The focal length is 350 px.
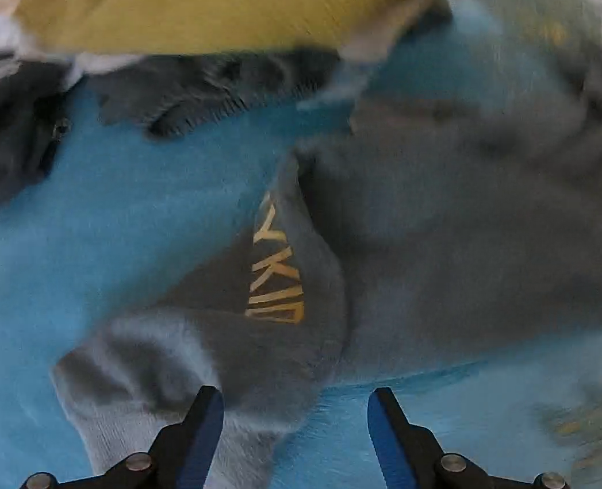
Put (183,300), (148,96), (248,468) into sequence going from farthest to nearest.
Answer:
(148,96) > (183,300) > (248,468)

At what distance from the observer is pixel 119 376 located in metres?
0.135

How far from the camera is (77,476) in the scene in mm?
138

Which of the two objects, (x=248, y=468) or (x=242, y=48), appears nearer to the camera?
(x=248, y=468)

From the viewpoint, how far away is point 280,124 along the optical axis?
242mm

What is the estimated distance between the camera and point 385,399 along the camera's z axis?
0.313ft

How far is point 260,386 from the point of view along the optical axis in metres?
0.123

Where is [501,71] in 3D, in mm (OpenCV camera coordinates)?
(178, -163, 253)

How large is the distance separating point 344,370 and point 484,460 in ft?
0.272

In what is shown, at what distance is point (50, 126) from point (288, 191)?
0.957ft

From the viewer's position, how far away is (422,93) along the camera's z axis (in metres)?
0.243

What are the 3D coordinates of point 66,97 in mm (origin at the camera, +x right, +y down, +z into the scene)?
(-269, -185, 321)

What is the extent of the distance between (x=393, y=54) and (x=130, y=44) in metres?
0.211

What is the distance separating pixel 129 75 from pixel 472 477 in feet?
1.014

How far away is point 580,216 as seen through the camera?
164mm

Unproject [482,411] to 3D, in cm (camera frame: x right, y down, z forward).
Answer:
(8.6, 7.5, 13.5)

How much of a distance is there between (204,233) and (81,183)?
0.450 ft

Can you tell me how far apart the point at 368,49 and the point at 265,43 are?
101 millimetres

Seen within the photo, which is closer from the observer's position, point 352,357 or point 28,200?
point 352,357

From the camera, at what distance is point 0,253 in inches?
8.92

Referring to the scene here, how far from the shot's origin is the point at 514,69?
255mm

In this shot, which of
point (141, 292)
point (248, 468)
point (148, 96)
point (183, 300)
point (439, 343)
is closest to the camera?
point (248, 468)

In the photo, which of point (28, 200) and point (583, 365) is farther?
point (28, 200)
